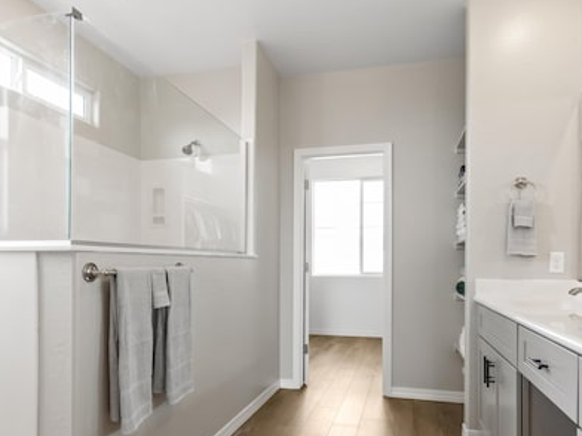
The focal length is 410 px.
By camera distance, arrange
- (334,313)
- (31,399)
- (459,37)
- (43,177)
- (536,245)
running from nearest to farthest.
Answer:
(31,399) < (43,177) < (536,245) < (459,37) < (334,313)

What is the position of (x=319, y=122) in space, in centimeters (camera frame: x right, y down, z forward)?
(25, -82, 365)

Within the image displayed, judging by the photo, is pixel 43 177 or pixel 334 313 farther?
pixel 334 313

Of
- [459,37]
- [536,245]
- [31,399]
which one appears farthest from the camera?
[459,37]

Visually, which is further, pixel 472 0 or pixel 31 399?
pixel 472 0

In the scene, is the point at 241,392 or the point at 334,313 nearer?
the point at 241,392

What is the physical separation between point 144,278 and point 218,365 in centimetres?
98

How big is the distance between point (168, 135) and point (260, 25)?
1156 mm

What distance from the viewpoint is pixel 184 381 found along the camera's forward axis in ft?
6.05

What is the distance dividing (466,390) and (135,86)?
8.66 ft

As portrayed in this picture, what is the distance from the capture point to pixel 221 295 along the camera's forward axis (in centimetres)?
249

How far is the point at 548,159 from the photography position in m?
2.43

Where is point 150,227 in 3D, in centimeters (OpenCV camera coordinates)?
(-71, 6, 210)

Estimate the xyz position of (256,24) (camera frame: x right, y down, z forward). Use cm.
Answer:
(-24, -134, 301)

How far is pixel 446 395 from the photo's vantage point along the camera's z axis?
3.13 metres

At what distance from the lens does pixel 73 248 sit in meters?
1.37

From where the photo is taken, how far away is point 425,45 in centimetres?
319

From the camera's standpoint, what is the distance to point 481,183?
2.50 metres

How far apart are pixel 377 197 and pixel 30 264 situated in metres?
4.92

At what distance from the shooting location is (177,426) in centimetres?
192

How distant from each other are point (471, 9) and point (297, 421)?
2858 mm

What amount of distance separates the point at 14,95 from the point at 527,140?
2.63 meters

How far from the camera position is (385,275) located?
10.9 feet
